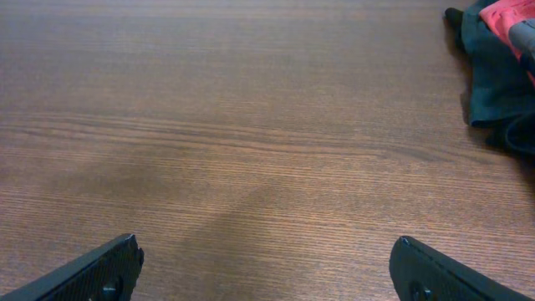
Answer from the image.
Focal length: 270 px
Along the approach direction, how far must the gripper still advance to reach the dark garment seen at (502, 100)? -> 210 mm
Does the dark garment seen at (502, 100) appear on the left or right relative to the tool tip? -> right
